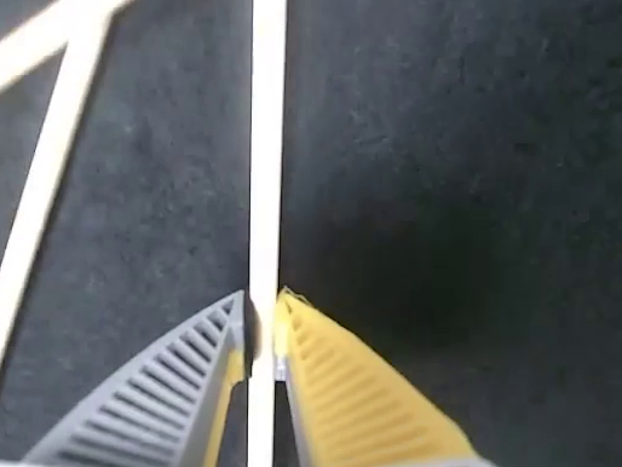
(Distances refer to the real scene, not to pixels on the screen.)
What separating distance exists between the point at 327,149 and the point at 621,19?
0.183ft

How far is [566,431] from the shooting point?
0.133 m

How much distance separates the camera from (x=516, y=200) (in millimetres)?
111

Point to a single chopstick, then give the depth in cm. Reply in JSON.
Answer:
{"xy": [266, 122], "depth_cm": 10.5}

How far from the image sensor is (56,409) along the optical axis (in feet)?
0.425

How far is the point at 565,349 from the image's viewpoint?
0.407 ft

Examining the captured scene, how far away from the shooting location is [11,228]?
0.111 m

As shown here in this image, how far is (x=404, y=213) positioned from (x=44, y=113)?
0.073 m

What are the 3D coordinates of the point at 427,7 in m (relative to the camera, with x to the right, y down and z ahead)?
(0.020, -0.039, 0.097)

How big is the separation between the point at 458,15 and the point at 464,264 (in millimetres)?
49

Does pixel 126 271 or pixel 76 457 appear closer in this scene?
pixel 76 457

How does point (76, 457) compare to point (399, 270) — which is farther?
point (399, 270)

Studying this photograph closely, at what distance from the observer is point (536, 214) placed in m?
0.112

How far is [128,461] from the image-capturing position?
83mm

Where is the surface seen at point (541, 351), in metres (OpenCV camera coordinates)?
(0.050, 0.026, 0.124)

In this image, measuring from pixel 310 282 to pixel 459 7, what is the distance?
6.0cm

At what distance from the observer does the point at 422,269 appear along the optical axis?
0.117 metres
